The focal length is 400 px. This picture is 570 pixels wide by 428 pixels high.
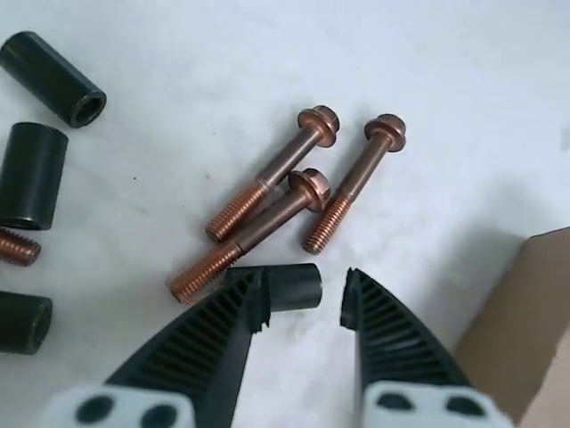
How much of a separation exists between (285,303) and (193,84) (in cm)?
10.3

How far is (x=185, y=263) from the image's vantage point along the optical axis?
0.158 metres

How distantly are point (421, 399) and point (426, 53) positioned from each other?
20.9cm

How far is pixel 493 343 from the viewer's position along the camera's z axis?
0.165 metres

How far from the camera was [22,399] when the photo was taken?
12.9 centimetres

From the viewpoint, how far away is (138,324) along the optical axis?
0.478ft

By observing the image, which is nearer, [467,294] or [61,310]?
[61,310]

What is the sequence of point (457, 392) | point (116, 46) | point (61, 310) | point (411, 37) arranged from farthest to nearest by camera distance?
point (411, 37) → point (116, 46) → point (61, 310) → point (457, 392)

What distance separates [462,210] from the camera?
0.679 ft

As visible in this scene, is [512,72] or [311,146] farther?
[512,72]

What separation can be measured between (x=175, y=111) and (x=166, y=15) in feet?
0.149

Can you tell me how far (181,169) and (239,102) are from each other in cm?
4.2

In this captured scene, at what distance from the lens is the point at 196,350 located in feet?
0.304

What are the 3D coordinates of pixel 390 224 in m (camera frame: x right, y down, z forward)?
(0.046, 0.005, 0.191)

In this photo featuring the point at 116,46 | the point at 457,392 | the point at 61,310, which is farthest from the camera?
the point at 116,46

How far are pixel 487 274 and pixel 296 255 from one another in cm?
10.1

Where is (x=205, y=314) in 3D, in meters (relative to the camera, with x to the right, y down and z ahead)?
(-0.023, 0.026, 0.105)

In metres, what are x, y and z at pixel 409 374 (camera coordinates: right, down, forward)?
(0.024, 0.034, 0.085)

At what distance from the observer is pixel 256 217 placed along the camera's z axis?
164 mm

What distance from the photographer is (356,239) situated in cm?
18.3

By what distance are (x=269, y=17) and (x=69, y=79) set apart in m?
0.100

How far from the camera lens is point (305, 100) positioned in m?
0.196
